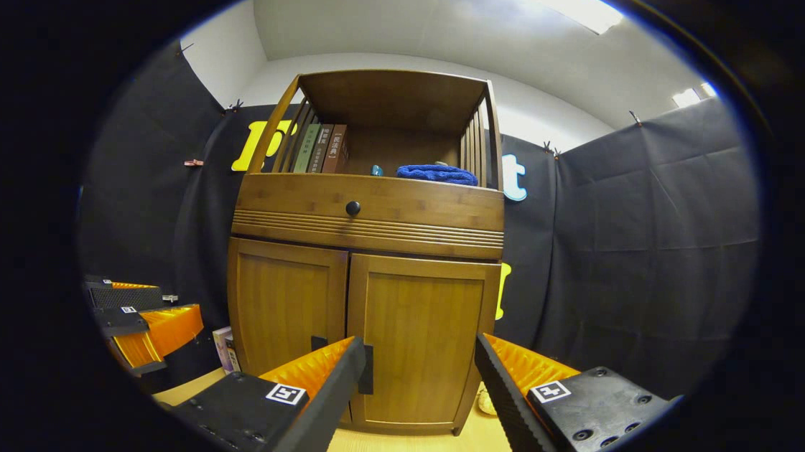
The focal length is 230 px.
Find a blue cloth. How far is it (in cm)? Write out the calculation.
Pixel: (436, 173)
Endpoints: (398, 168), (475, 177)
Size in pixels = √((475 − 398)² + (177 − 168)²) = 78 px
Real size ≈ 17.4 cm
Depth = focal length × real size ÷ size in pixels = 230 × 17.4 ÷ 78 = 51.3 cm
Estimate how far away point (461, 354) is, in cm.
37.0
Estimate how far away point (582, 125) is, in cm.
133.3
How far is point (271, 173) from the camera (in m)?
0.376
